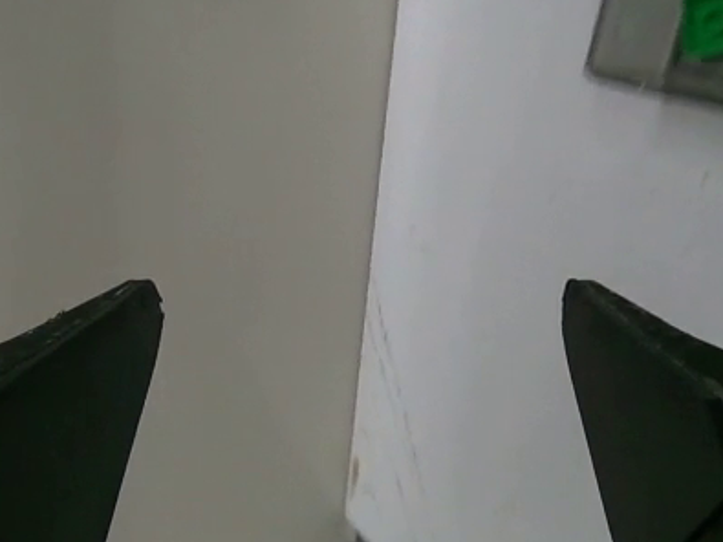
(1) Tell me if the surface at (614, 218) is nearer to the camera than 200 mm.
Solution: no
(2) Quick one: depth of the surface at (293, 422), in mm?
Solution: Somewhere near 630 mm.
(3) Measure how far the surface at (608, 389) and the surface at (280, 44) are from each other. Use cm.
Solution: Approximately 43.3 cm.
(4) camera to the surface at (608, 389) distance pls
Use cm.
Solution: 11.9 cm.
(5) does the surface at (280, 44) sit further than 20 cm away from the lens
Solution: yes
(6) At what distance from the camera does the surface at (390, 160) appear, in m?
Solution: Looks like 0.577 m.
